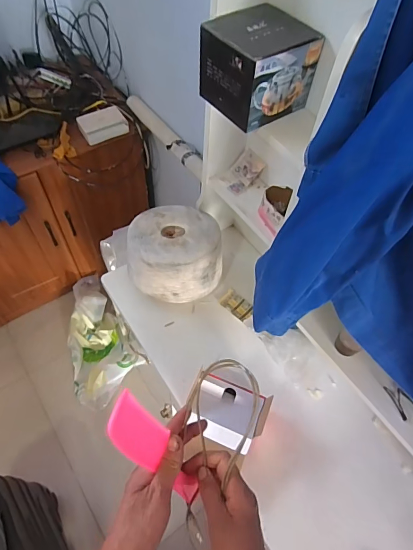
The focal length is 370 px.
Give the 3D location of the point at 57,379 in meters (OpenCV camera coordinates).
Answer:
(-0.576, 0.405, 1.410)

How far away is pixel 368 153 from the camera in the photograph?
42.5 centimetres

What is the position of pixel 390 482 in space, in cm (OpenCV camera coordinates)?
(33.3, 37.8, 67.3)

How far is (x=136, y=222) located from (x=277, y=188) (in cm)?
29.9

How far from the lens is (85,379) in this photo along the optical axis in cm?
143.3

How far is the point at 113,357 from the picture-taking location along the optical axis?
1.44 meters

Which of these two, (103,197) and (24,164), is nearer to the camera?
(24,164)

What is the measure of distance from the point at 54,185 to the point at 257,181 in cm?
72.4

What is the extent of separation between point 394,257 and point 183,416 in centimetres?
38.5

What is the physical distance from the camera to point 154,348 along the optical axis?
0.81m

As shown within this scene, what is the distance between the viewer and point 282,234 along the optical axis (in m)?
0.58

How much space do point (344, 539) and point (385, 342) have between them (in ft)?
1.13

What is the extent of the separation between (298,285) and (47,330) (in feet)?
4.30

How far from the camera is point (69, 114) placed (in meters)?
1.17

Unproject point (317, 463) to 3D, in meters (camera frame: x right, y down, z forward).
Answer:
(0.206, 0.352, 0.688)

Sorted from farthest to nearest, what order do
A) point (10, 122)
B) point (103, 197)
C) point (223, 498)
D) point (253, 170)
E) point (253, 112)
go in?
point (103, 197) → point (10, 122) → point (253, 170) → point (253, 112) → point (223, 498)

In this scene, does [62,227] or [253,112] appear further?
[62,227]

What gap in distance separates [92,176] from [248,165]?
0.65m

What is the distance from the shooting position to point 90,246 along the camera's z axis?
4.820ft

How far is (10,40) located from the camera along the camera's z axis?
1.29 meters

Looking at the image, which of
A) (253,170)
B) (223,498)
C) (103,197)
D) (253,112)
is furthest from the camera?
(103,197)

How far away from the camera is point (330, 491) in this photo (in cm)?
66.6

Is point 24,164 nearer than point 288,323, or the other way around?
point 288,323
